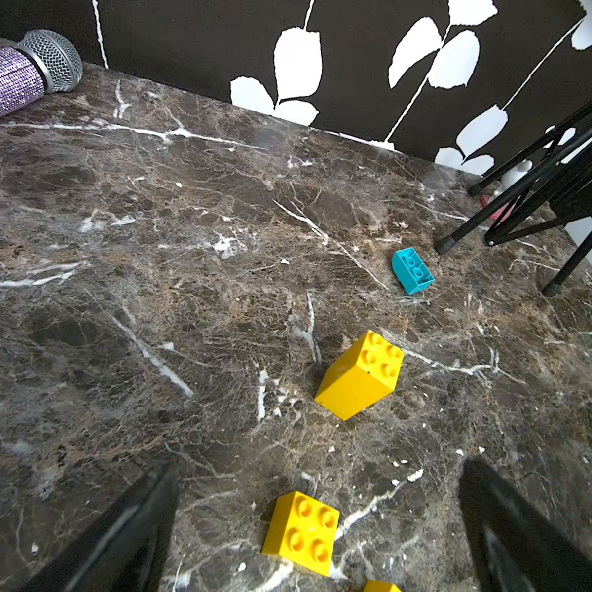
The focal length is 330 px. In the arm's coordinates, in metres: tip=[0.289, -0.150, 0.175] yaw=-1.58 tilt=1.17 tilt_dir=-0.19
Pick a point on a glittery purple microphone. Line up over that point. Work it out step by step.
Glittery purple microphone: pixel (4, 83)
Going straight down, the gripper lands at: (218, 525)
Offset right in the picture ≈ -0.242 m
Offset up in the picture ≈ 0.291 m
Picture right, in the arm's axes = (cos(yaw), sin(yaw)) = (cos(-1.58), sin(-1.58)) = (-0.009, -1.000)
Picture up, in the arm's axes = (-sin(yaw), cos(yaw)) = (1.000, -0.009)
Move = offset right * picture right + offset up * picture up = -0.242 * (-0.009, -1.000) + 0.291 * (1.000, -0.009) = (0.293, 0.239) m
Target = tip + move = (0.289, -0.150) + (0.293, 0.239) = (0.582, 0.089) m
Length of the move = sqrt(0.293^2 + 0.239^2) = 0.378 m
Lined up already (within 0.02 m)? 0.378 >= 0.02, so no
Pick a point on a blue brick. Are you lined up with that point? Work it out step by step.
Blue brick: pixel (408, 266)
Going straight down, the gripper lands at: (218, 525)
Offset right in the picture ≈ 0.178 m
Offset up in the picture ≈ 0.244 m
Picture right, in the arm's axes = (cos(yaw), sin(yaw)) = (cos(-1.58), sin(-1.58)) = (-0.009, -1.000)
Picture up, in the arm's axes = (-sin(yaw), cos(yaw)) = (1.000, -0.009)
Move = offset right * picture right + offset up * picture up = 0.178 * (-0.009, -1.000) + 0.244 * (1.000, -0.009) = (0.242, -0.180) m
Target = tip + move = (0.289, -0.150) + (0.242, -0.180) = (0.531, -0.330) m
Length of the move = sqrt(0.242^2 + (-0.180)^2) = 0.302 m
Lined up (within 0.02 m)? 0.302 >= 0.02, so no
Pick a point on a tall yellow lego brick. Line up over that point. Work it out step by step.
Tall yellow lego brick: pixel (359, 381)
Going straight down, the gripper lands at: (218, 525)
Offset right in the picture ≈ 0.075 m
Offset up in the picture ≈ 0.078 m
Picture right, in the arm's axes = (cos(yaw), sin(yaw)) = (cos(-1.58), sin(-1.58)) = (-0.009, -1.000)
Picture up, in the arm's axes = (-sin(yaw), cos(yaw)) = (1.000, -0.009)
Move = offset right * picture right + offset up * picture up = 0.075 * (-0.009, -1.000) + 0.078 * (1.000, -0.009) = (0.077, -0.076) m
Target = tip + move = (0.289, -0.150) + (0.077, -0.076) = (0.366, -0.226) m
Length of the move = sqrt(0.077^2 + (-0.076)^2) = 0.108 m
Lined up already (within 0.02 m)? 0.108 >= 0.02, so no
